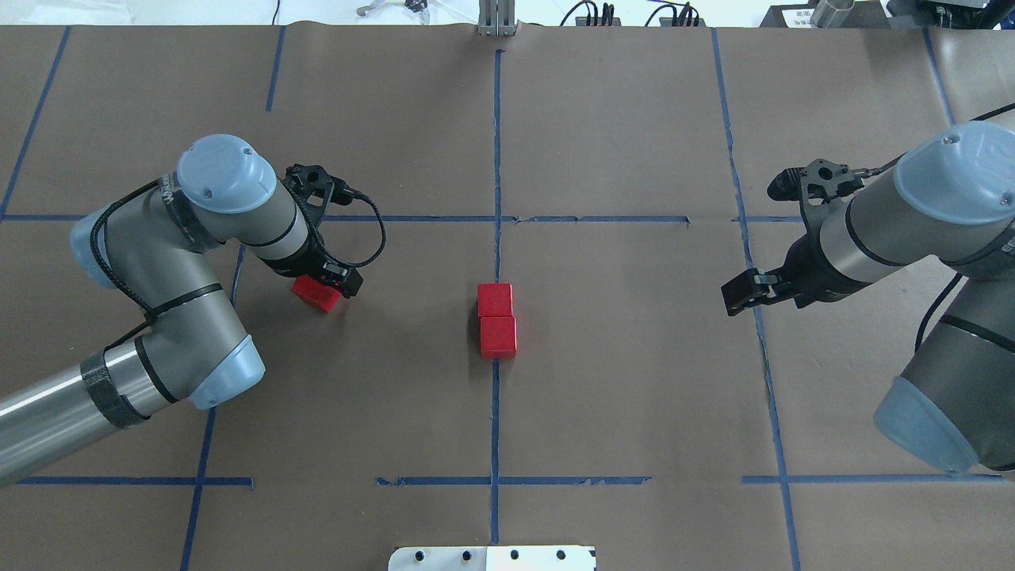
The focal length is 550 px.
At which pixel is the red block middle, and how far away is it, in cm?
(494, 298), 79.4 cm
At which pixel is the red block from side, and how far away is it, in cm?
(498, 334), 77.9 cm
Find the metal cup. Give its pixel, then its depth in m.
(827, 13), 1.078 m
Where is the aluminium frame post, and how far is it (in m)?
(496, 17), 0.992 m
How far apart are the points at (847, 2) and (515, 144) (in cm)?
72.3
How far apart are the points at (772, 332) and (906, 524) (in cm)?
29.8
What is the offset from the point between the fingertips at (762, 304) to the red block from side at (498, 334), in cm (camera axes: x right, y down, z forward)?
-33.1, 4.5, 8.8
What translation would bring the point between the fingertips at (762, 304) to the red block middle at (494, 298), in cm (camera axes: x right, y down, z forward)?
-33.7, -0.4, 10.4
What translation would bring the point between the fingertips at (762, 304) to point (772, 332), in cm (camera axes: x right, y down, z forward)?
7.8, 4.7, 13.8
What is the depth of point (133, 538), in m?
0.724
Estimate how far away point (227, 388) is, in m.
0.546
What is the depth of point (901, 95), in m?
0.984
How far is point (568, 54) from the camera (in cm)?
101.9
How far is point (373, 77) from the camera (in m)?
0.989
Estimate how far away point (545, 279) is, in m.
0.862
